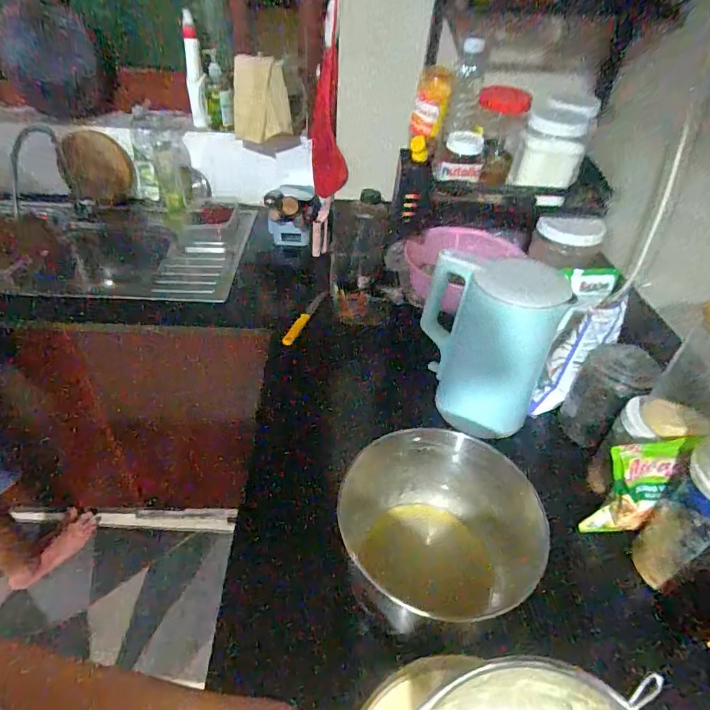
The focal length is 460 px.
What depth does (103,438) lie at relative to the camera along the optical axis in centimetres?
104.0

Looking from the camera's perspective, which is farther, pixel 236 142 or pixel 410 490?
pixel 236 142

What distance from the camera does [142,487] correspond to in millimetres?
1137

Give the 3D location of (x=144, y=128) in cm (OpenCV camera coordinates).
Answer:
(-56.0, -60.2, 122.5)

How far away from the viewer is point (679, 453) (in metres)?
0.552

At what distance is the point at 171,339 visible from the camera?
1.008 m

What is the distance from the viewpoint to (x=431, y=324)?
2.488 ft

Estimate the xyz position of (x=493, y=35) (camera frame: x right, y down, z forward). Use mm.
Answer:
(216, -498, 718)

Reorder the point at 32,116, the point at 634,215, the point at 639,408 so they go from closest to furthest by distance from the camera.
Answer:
the point at 639,408 < the point at 634,215 < the point at 32,116

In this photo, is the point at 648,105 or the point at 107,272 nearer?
the point at 648,105

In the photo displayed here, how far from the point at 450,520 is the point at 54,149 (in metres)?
1.396

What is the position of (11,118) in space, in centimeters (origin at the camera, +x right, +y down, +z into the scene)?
(-94.8, -65.3, 127.1)

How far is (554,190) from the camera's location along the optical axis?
2.553 feet

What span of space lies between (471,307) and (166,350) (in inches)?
26.32

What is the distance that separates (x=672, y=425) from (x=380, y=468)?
14.42 inches

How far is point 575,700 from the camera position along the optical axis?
320 mm

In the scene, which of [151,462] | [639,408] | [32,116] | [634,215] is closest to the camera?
[639,408]

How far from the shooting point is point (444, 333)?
0.756 metres

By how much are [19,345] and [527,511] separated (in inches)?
37.33

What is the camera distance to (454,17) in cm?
68.9

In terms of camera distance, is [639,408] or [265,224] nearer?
[639,408]

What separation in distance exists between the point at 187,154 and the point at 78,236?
0.384 meters

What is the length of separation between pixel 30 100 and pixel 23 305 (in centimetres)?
68.1
